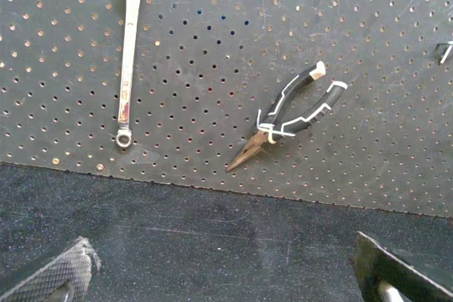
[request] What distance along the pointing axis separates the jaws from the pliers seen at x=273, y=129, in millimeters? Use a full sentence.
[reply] In the gripper's forward direction, the gap from the tips to the pliers seen at x=273, y=129 measures 235 millimeters.
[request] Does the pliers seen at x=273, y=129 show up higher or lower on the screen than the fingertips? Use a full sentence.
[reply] In the photo, the pliers seen at x=273, y=129 appears higher than the fingertips.
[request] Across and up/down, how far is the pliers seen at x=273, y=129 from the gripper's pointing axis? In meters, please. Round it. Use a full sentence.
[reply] Aligning the claw with the pliers seen at x=273, y=129 in gripper coordinates takes 0.06 meters right and 0.05 meters down.
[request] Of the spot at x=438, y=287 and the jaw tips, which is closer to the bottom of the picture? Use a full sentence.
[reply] The spot at x=438, y=287 is closer to the bottom edge than the jaw tips.
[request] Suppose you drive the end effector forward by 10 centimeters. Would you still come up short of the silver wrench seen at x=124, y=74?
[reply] Yep
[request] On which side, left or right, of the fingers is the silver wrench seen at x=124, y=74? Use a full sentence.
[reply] To center on the silver wrench seen at x=124, y=74, the arm must translate left.
